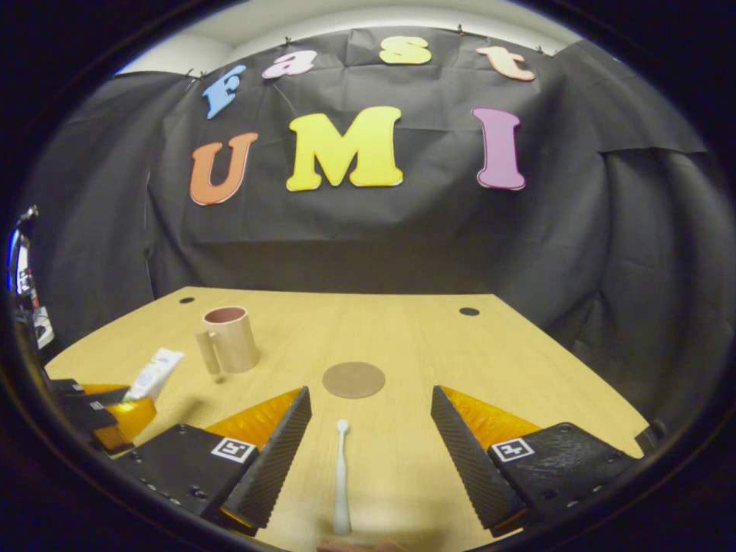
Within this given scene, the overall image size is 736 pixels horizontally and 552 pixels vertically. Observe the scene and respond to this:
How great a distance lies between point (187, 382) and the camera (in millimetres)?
273

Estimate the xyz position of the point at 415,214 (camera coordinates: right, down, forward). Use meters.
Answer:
(0.134, -0.198, 0.663)

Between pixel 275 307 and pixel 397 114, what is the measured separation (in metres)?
0.76

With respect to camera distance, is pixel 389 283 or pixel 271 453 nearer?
pixel 271 453

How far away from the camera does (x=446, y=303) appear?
2.172 ft

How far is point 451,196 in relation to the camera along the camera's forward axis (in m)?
0.63

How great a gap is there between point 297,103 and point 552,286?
1.13 m

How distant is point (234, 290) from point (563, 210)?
1.16m

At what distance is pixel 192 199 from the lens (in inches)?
29.49

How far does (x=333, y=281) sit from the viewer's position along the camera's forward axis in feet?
2.48

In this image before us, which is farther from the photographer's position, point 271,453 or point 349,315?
point 349,315

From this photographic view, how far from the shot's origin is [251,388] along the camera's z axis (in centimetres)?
29.1

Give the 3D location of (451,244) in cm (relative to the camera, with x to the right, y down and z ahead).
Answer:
(24.1, -10.6, 67.7)

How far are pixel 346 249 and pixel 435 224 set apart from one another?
274 millimetres

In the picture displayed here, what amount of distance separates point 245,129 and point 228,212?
39.1 cm

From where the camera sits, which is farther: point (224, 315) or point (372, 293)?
point (372, 293)

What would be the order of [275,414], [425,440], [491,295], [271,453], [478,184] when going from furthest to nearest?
[491,295] > [478,184] > [425,440] > [275,414] > [271,453]

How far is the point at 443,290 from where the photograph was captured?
2.390 feet

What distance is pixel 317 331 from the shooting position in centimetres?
49.3

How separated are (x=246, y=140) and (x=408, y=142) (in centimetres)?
59.0

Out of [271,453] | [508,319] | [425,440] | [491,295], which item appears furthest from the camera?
[491,295]

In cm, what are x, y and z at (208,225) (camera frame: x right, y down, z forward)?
(-59.4, -21.9, 75.5)

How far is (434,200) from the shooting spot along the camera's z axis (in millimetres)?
643
